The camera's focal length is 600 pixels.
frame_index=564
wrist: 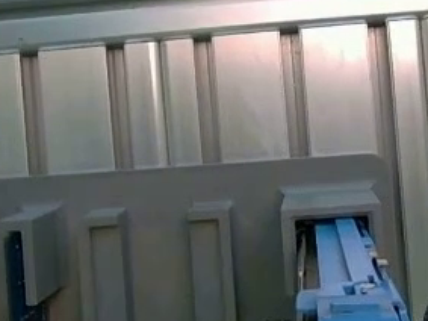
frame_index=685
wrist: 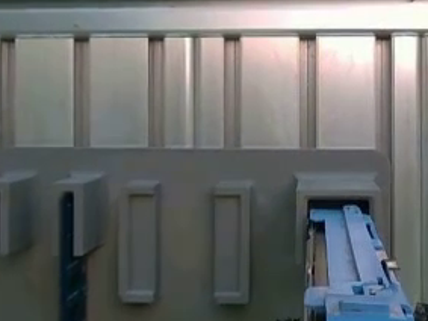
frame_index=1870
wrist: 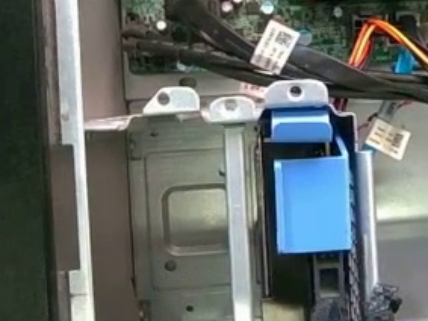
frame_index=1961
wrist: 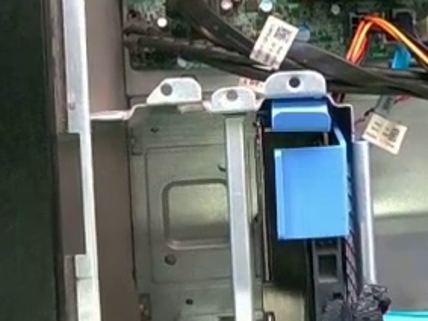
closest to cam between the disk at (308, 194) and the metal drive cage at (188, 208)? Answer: The disk is closer.
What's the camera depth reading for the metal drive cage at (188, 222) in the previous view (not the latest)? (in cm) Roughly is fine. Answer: The camera is 33 cm from the metal drive cage at (188, 222) in the previous view (not the latest).
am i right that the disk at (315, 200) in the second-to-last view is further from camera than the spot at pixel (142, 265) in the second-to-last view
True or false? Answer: False.
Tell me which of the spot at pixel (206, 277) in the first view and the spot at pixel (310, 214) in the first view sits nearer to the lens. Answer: I'd say the spot at pixel (310, 214) in the first view.
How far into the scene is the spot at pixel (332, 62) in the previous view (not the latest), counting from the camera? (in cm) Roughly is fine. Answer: Its depth is about 23 cm.
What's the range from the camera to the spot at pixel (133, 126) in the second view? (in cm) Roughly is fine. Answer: About 32 cm from the camera.
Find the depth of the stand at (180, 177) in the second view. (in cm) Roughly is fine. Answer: About 31 cm from the camera.
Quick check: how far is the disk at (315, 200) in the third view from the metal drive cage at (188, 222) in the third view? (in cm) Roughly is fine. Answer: I get 17 cm.
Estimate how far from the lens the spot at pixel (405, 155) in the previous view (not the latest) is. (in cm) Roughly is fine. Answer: Somewhere near 32 cm.
